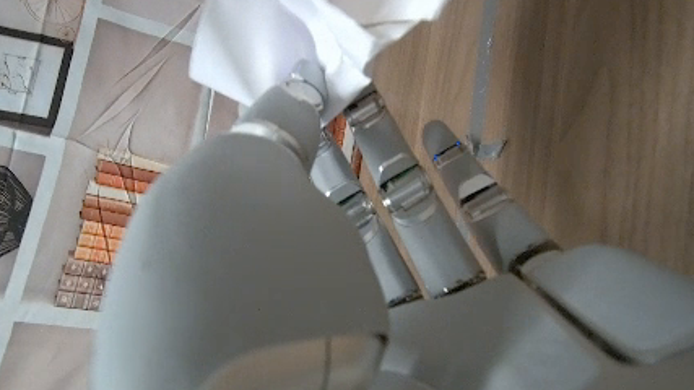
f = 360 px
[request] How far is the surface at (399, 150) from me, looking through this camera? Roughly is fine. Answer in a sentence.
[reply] In this image, the depth of the surface at (399, 150) is roughly 12 centimeters.
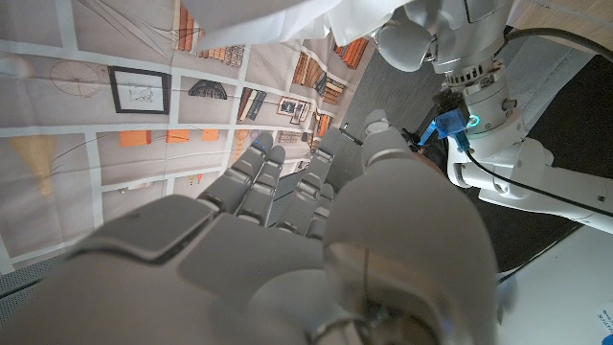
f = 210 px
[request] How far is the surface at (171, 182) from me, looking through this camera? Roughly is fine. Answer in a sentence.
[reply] In this image, the depth of the surface at (171, 182) is roughly 69 centimeters.
